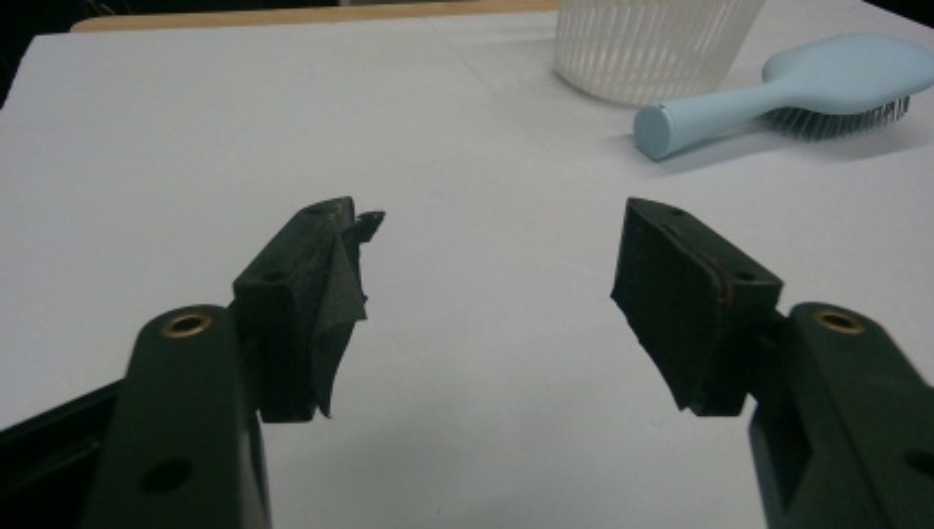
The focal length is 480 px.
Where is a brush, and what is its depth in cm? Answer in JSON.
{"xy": [842, 82], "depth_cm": 28.6}
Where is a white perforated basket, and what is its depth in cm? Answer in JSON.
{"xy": [646, 51], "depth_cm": 28.8}
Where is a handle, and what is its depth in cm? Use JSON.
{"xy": [675, 122], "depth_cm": 25.6}
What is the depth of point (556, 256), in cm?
21.1
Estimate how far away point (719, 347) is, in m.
0.079
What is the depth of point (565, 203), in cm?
23.8
